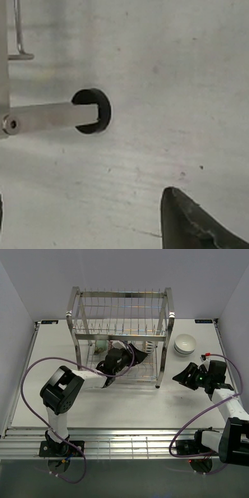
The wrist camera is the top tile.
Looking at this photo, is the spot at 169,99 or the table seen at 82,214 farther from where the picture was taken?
table seen at 82,214

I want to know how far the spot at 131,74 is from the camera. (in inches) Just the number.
9.7

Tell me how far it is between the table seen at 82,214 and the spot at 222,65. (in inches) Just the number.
4.7

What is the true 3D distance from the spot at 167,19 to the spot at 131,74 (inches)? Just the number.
1.3

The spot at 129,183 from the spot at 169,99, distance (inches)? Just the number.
2.0

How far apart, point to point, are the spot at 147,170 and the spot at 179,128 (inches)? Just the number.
1.1

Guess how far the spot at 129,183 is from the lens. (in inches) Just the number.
10.0

